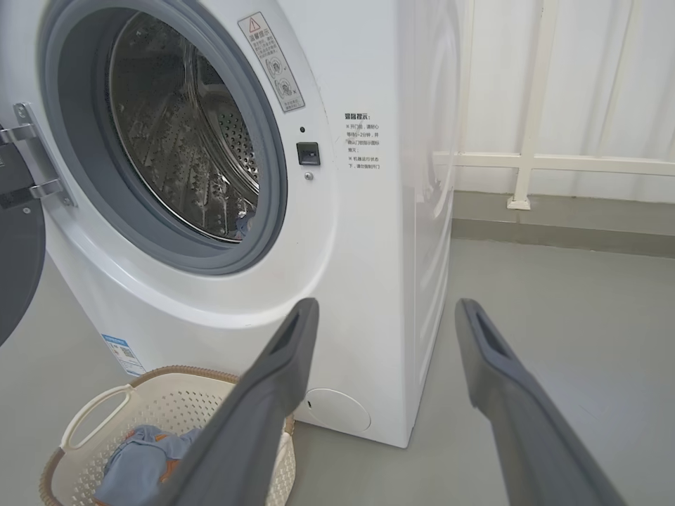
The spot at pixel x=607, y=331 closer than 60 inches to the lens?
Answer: yes
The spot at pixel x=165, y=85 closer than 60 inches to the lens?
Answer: yes
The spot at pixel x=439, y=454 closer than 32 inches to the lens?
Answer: yes
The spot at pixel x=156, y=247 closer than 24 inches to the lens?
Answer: yes
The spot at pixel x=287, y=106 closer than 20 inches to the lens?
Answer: yes
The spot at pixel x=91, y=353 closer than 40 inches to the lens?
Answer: yes
